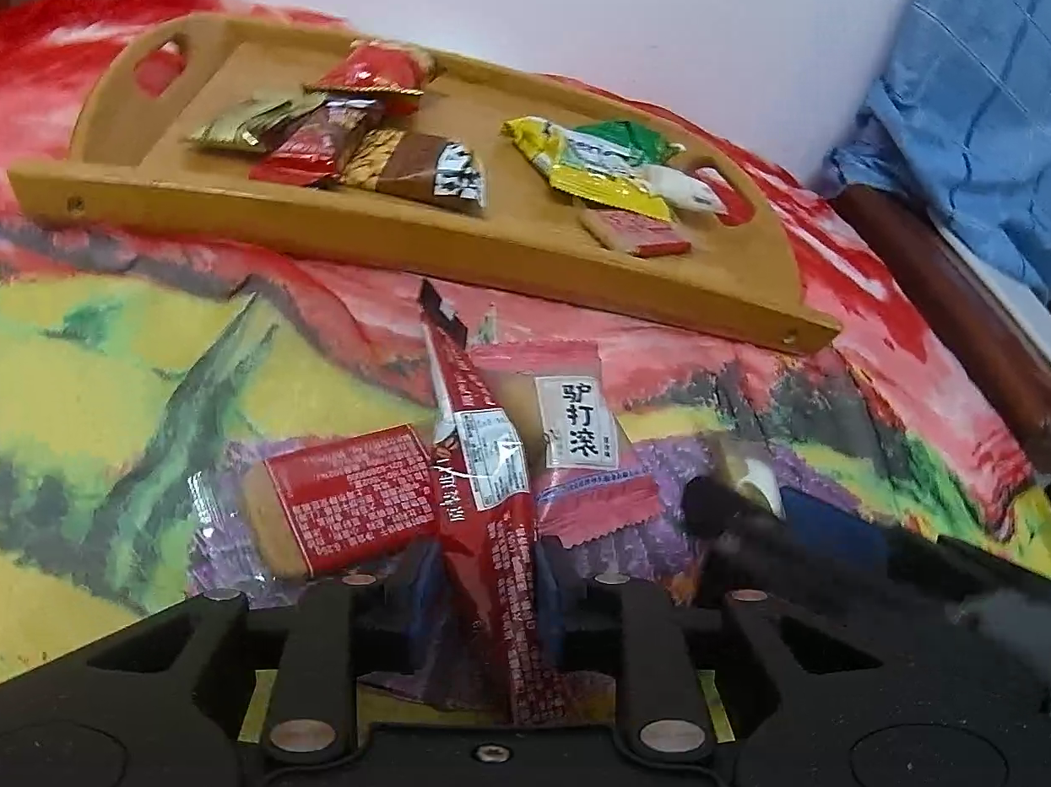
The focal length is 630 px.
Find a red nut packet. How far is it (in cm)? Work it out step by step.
Pixel: (484, 503)
Edge pixels: (435, 510), (530, 495)
Span in pixels = √((530 - 435)² + (510 - 495)²) = 96 px
Real span ≈ 2.3 cm
Depth = focal length · real span / span in pixels = 630 · 2.3 / 96 = 15.1 cm
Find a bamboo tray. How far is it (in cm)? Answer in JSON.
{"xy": [132, 171], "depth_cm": 19.2}
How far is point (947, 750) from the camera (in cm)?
4.7
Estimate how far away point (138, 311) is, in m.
0.187
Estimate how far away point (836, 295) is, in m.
0.393
